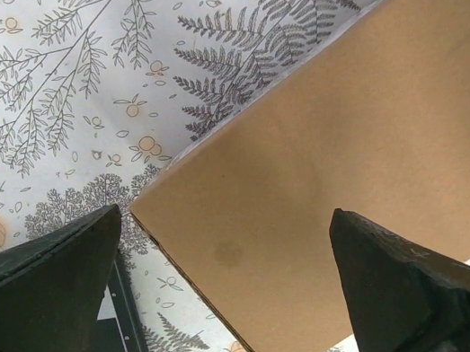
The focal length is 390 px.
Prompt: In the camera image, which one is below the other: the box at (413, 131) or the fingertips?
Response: The fingertips.

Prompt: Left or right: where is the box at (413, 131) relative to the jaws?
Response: Right.

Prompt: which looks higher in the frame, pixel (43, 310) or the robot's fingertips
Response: The robot's fingertips.

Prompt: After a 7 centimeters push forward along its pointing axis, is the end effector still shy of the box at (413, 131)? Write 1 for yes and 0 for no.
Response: 0

